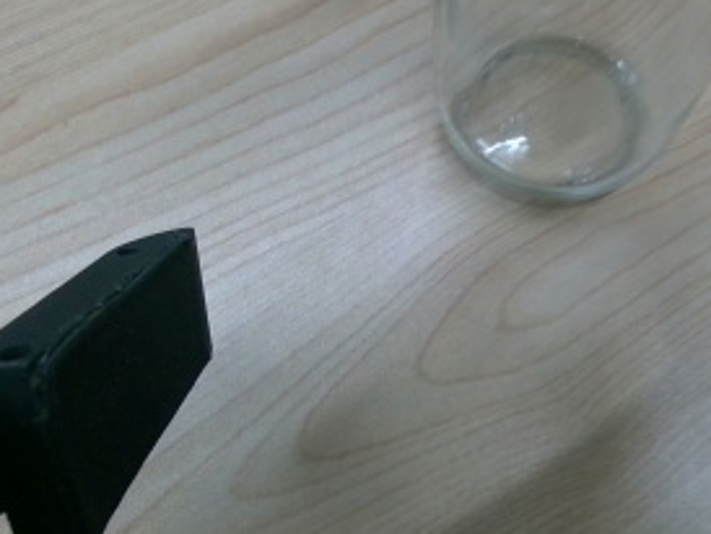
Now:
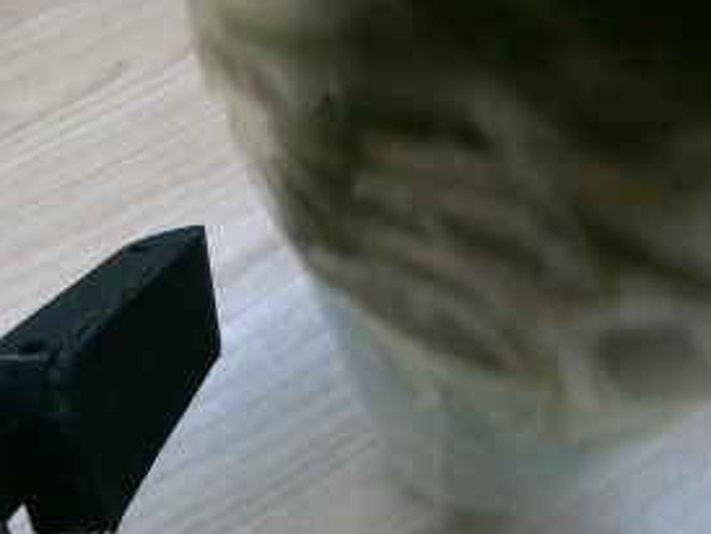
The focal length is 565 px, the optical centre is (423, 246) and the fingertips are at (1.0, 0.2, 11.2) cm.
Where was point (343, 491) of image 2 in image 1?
[416, 189]
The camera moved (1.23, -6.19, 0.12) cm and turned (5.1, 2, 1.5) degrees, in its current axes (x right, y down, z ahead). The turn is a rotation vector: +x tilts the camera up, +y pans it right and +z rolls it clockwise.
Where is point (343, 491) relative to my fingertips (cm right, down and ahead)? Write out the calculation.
Match in image 1: (416, 189)
Lens distortion: small
With the camera's turn undone = (416, 189) rotated by (-5.1, -2, -1.5) degrees = (396, 240)
Parallax in y = 240 - 491 = -251 px
Pixels from centre = 240 - 246 = -6 px
Depth = (focal length · move down - pixels from centre · move ahead) / parallax = (565 · (-6.19) - (-6) · 0.12) / (-251) = (-3497.35 - (-0.72)) / (-251) = -3496.63 / (-251) = 13.9 cm
Right of the camera = (x - centre x) · depth / focal length = (343 - 423) · 13.9 / 565 = -2.0 cm
Down from the camera = (y - centre y) · depth / focal length = (491 - 246) · 13.9 / 565 = 6.0 cm
From the fingertips = (right, down, depth) - fingertips = (-2.0, 6.0, 13.9) - (1.0, 0.2, 11.2) = (-3.0, 5.8, 2.7) cm
Between the fingers? no
